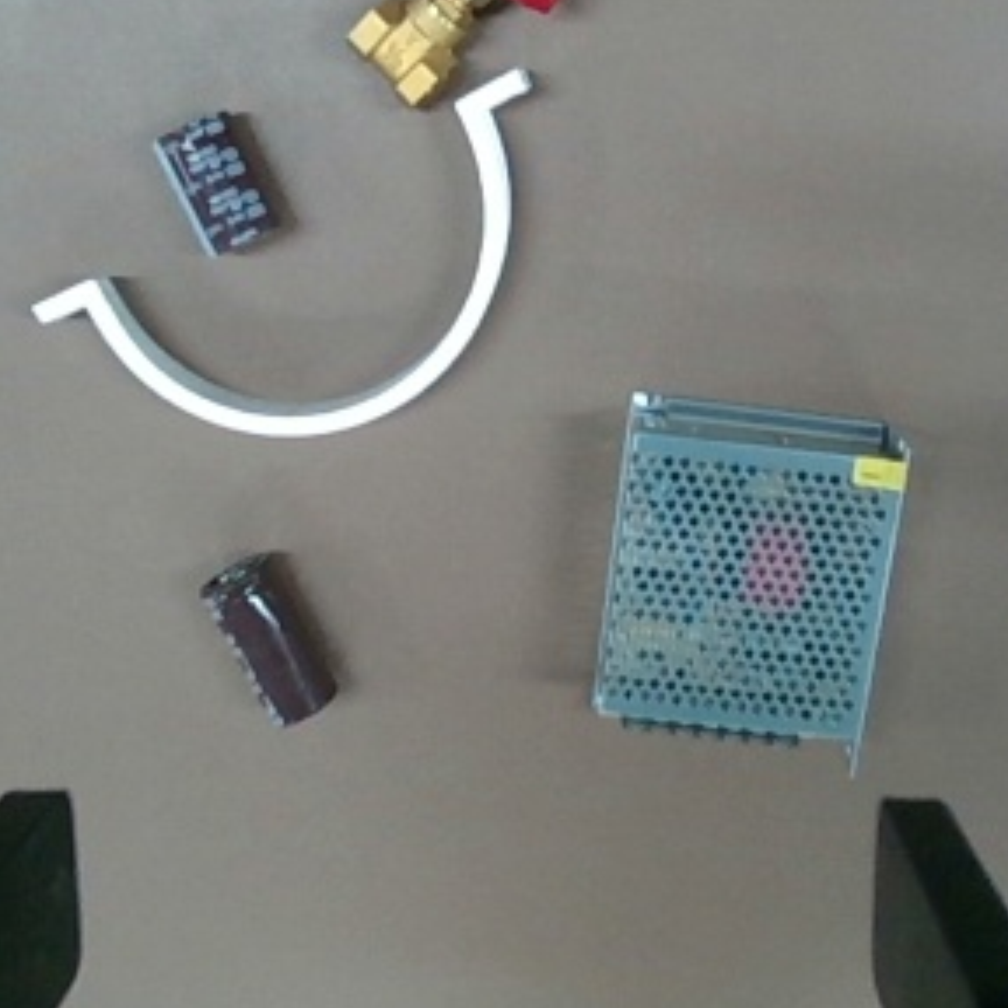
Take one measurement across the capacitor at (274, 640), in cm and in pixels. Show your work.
Real span: about 6.6 cm
Edge pixels: (235, 562), (312, 715)
Apparent span = sqrt((312 - 235)^2 + (715 - 562)^2) = 171 px
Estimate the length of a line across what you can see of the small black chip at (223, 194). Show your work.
Real span: about 4.9 cm
Edge pixels: (189, 121), (248, 248)
Apparent span = sqrt((248 - 189)^2 + (248 - 121)^2) = 140 px
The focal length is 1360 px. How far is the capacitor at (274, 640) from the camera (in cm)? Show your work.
Depth = focal length * real span / apparent span = 1360 * 6.6 / 171 = 52.5 cm
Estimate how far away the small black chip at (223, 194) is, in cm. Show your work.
Depth = focal length * real span / apparent span = 1360 * 4.9 / 140 = 47.6 cm
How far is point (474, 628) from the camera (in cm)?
54.2
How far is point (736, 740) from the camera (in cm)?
54.8
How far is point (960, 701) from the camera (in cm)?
54.4
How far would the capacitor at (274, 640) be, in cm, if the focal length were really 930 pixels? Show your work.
Depth = focal length * real span / apparent span = 930 * 6.6 / 171 = 35.9 cm
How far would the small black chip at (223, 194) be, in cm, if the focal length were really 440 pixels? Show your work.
Depth = focal length * real span / apparent span = 440 * 4.9 / 140 = 15.4 cm
